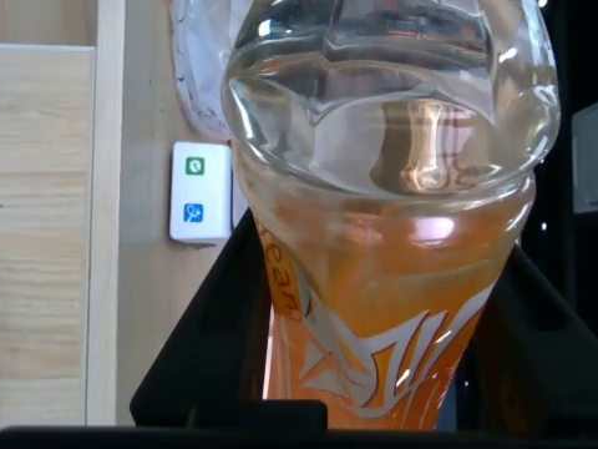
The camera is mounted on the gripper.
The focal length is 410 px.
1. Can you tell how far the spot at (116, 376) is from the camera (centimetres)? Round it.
About 30 cm
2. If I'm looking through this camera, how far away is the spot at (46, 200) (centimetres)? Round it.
About 29 cm
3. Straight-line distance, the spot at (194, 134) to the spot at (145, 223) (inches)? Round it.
About 7 in
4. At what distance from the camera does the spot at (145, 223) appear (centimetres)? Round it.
About 36 cm
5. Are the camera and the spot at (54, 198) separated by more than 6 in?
Yes
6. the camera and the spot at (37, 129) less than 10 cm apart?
No
